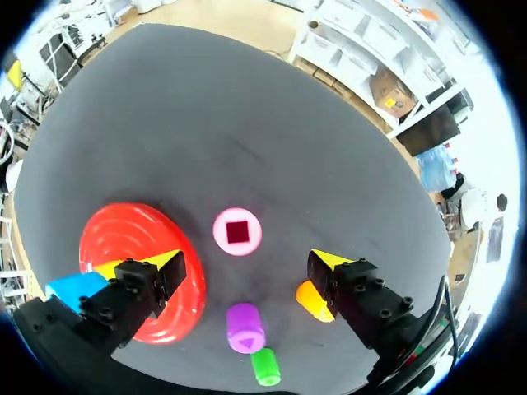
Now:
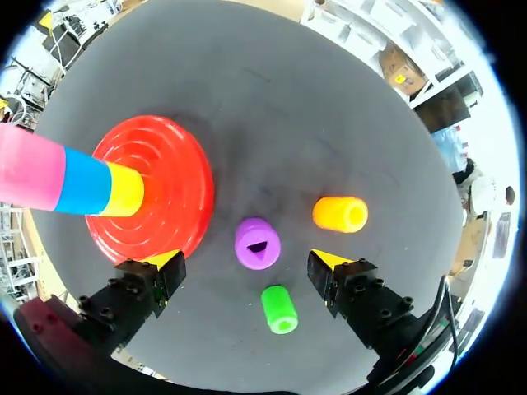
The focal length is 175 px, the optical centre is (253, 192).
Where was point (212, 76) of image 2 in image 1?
[196, 152]
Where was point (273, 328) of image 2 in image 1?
[261, 383]
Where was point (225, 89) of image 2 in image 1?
[210, 172]
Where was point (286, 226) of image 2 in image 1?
[272, 308]
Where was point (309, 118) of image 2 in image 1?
[297, 206]
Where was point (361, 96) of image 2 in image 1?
[355, 165]
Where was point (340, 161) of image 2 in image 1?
[325, 246]
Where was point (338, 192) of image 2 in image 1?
hidden
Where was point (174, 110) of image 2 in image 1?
[159, 195]
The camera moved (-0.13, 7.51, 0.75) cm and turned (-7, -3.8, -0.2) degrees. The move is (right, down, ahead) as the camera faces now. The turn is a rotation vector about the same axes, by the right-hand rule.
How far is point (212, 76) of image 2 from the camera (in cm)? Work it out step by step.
Match in image 1: (196, 152)
Lens distortion: too large to triangulate
Depth: about 17.5 cm
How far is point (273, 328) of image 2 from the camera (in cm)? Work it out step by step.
Match in image 1: (261, 383)
Lens distortion: too large to triangulate
Depth: about 10.9 cm
